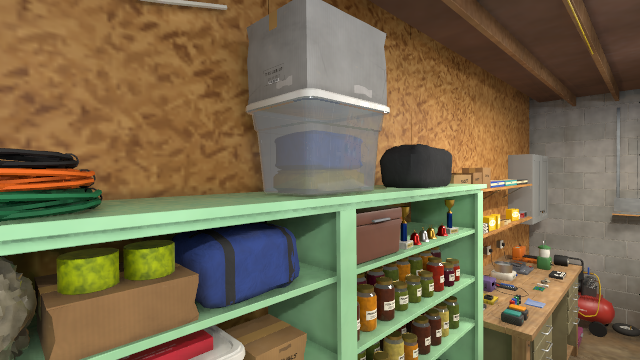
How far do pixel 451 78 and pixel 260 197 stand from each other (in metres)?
2.340

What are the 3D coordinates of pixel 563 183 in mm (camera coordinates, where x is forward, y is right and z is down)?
(4299, 3188, 46)

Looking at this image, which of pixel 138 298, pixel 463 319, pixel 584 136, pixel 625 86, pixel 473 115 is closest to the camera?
pixel 138 298

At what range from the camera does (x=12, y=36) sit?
872mm

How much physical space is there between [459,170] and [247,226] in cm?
241.6

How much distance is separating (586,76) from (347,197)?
3.521m

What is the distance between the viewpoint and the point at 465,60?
298.2 cm

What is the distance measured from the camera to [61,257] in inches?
26.34

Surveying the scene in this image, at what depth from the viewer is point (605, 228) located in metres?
4.012

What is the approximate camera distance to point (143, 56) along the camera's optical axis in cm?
109.6

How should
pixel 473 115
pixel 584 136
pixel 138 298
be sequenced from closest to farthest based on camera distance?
pixel 138 298 → pixel 473 115 → pixel 584 136

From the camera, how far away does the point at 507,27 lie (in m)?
2.131

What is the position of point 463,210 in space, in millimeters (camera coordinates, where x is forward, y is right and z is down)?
(2042, 893, 190)

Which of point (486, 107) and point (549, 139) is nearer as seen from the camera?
point (486, 107)

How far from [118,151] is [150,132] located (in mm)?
118

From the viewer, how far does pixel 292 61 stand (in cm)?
106.9

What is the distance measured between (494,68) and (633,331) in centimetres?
336.7

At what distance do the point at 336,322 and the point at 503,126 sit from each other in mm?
3490

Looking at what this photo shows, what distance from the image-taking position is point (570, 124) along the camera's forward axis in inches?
166.71

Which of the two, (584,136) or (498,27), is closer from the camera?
(498,27)

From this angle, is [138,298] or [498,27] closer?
[138,298]

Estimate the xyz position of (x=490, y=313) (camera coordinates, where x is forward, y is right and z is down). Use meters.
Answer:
(2.214, 1.150, 0.900)

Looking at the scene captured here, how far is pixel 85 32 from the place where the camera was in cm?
98.4
